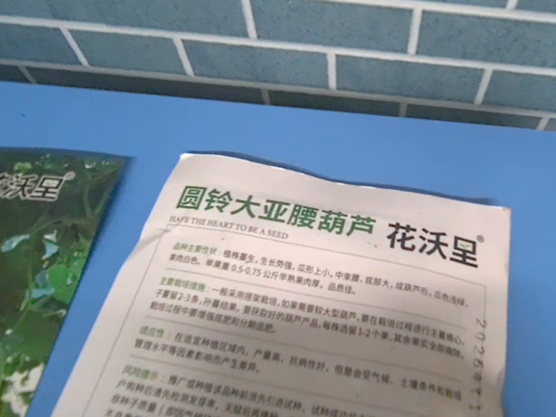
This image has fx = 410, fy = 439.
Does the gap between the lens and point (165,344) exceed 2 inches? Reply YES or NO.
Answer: YES
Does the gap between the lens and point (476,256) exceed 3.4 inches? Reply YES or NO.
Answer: YES
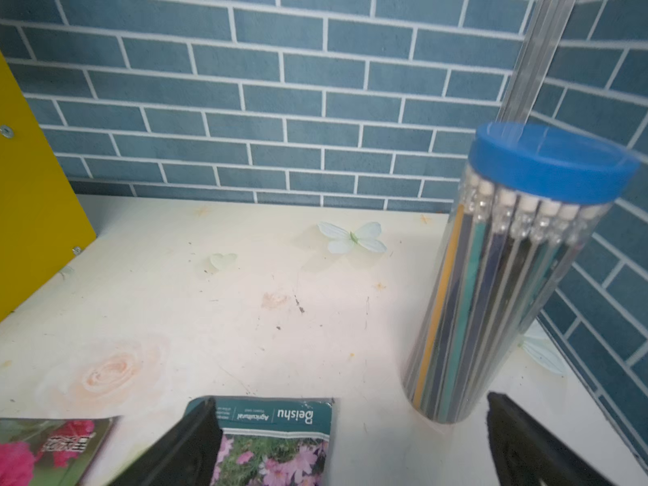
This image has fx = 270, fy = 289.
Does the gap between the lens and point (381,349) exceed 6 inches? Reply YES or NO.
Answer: YES
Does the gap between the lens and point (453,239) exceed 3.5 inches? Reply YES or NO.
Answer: YES
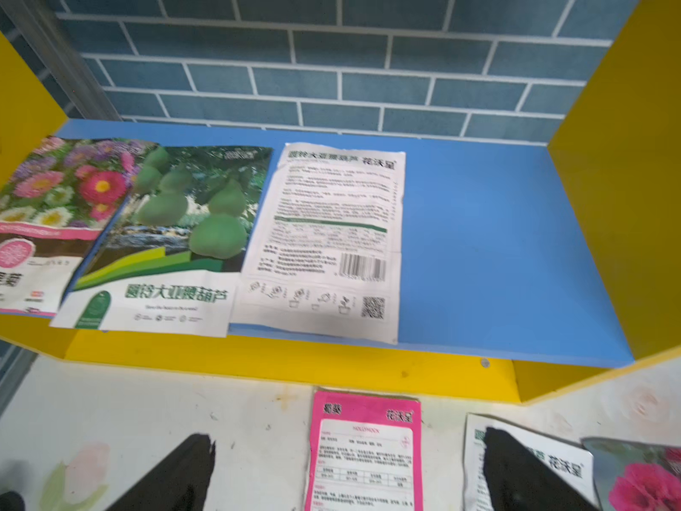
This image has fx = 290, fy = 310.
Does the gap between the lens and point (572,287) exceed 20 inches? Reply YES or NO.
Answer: NO
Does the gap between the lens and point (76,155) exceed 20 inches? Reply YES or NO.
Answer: NO
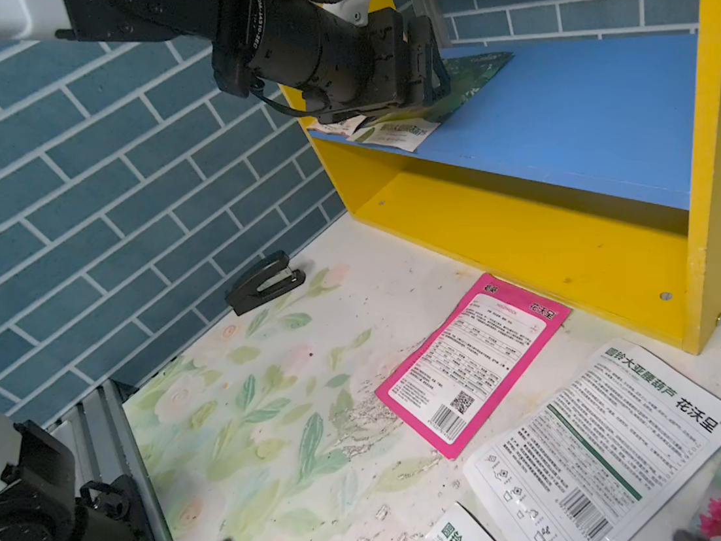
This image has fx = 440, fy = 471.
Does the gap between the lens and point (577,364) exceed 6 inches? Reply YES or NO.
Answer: YES
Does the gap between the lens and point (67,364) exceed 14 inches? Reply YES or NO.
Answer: YES
